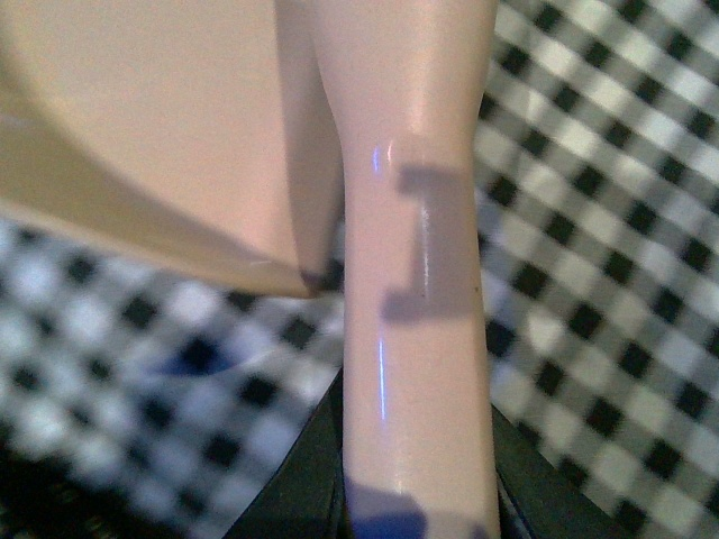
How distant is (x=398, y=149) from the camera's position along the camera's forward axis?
0.249 ft

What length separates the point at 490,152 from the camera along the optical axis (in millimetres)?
137

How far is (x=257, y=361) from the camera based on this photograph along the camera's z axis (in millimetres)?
128

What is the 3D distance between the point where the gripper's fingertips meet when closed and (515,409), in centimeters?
4.8

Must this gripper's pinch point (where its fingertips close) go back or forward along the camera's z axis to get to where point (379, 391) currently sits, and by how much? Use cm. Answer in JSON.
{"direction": "back", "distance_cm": 3.1}

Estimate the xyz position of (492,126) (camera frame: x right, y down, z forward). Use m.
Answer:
(0.041, -0.046, 0.138)

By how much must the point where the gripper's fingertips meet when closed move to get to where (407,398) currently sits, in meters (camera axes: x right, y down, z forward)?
(-0.001, -0.004, -0.033)

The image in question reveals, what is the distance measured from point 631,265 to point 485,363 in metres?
0.089

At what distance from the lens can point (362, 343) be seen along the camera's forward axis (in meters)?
0.072

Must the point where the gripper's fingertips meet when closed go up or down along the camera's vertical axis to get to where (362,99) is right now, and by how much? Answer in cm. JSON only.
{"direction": "up", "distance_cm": 5.4}

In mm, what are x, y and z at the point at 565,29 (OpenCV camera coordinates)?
(66, -79, 142)

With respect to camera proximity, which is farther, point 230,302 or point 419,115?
point 230,302

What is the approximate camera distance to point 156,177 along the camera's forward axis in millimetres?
131

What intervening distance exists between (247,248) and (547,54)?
112mm

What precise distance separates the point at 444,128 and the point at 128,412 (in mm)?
114

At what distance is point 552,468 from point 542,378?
6.3cm

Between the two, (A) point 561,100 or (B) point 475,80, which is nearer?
(B) point 475,80

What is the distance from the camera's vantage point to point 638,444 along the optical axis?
0.420 feet

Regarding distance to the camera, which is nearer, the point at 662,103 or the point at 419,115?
the point at 419,115

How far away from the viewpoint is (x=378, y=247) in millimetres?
74

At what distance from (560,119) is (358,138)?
9.0cm

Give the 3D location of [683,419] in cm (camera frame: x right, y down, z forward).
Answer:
(9.5, 4.2, 12.9)

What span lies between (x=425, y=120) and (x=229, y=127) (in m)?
0.077

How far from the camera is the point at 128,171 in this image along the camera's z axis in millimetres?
131

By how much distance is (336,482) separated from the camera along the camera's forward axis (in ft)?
0.221
